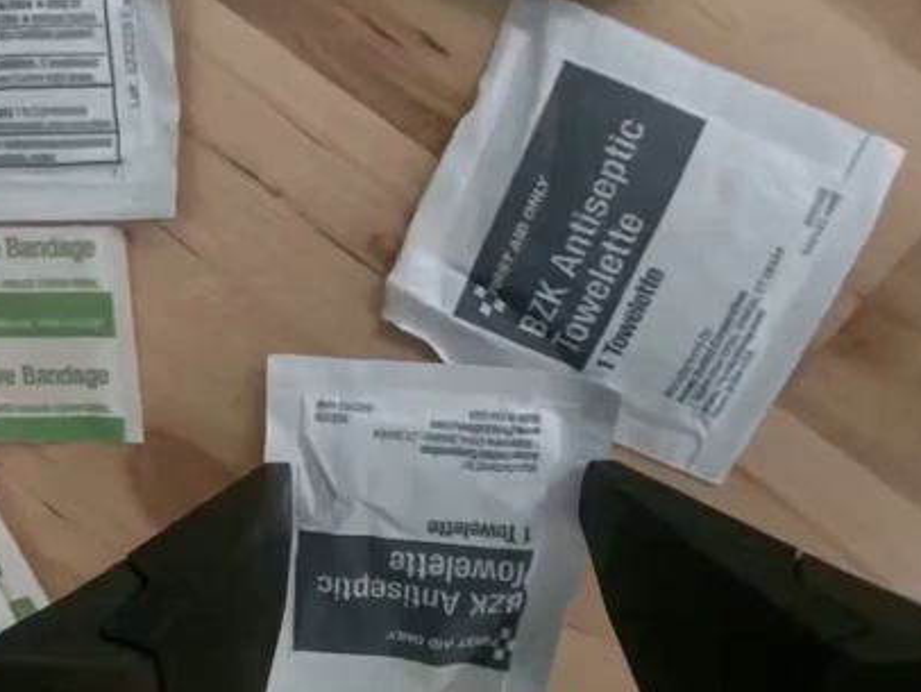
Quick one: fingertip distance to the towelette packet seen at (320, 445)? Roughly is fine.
Around 2 centimetres.
